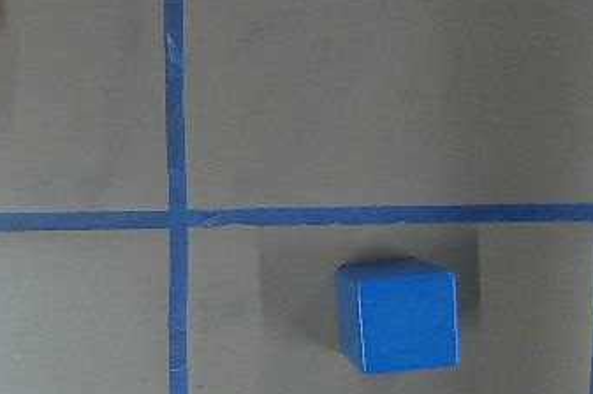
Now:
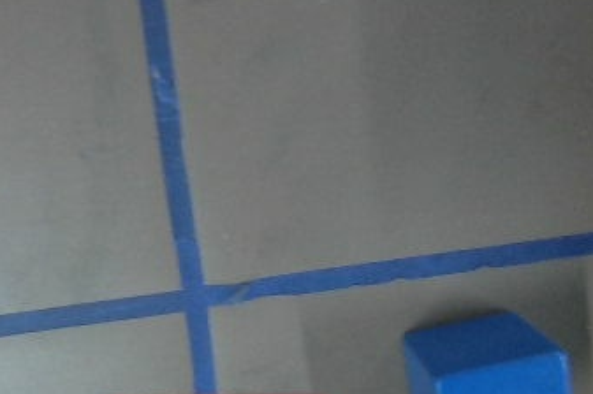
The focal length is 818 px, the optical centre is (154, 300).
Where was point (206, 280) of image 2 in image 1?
[189, 205]
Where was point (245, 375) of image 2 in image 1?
[211, 287]
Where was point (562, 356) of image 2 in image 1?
[453, 276]
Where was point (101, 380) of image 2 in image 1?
[95, 278]
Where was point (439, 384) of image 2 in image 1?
[359, 286]
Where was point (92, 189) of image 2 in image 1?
[110, 121]
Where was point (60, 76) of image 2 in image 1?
[99, 32]
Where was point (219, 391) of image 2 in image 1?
[188, 297]
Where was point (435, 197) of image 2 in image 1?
[368, 161]
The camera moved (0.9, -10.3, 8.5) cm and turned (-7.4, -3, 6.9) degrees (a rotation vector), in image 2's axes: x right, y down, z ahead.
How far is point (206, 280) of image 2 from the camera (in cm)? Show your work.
Same point in image 1: (189, 205)
Lens distortion: small
Without the rotation = (189, 205) rotated by (7.4, 3, -6.9) degrees = (215, 89)
Parallax in y = 89 - 280 = -191 px
Pixels from centre = 89 - 300 = -211 px
Depth = (focal length · move down - pixels from centre · move ahead) / parallax = (818 · (-10.3) - (-211) · 8.5) / (-191) = (-8425.4 - (-1793.5)) / (-191) = -6631.9 / (-191) = 34.7 cm
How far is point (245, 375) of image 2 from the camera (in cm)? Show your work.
Same point in image 1: (211, 287)
Lens distortion: small
Without the rotation = (211, 287) rotated by (7.4, 3, -6.9) degrees = (247, 171)
Parallax in y = 171 - 375 = -204 px
Pixels from centre = 171 - 300 = -129 px
Depth = (focal length · move down - pixels from centre · move ahead) / parallax = (818 · (-10.3) - (-129) · 8.5) / (-204) = (-8425.4 - (-1096.5)) / (-204) = -7328.9 / (-204) = 35.9 cm
